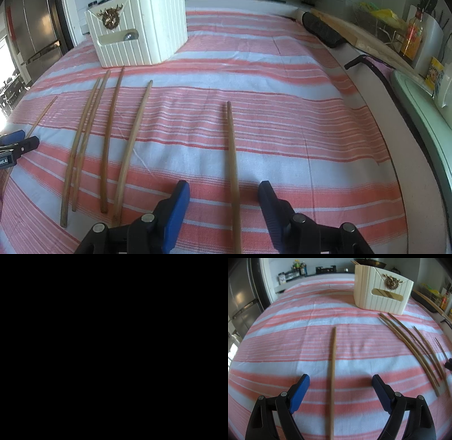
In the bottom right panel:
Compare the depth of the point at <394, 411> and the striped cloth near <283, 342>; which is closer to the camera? point at <394, 411>
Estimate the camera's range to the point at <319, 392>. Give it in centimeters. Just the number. 10
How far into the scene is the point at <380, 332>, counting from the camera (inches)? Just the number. 7
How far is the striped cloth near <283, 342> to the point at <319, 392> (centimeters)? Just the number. 12
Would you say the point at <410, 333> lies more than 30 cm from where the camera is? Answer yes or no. no
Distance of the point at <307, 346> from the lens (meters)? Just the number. 0.15
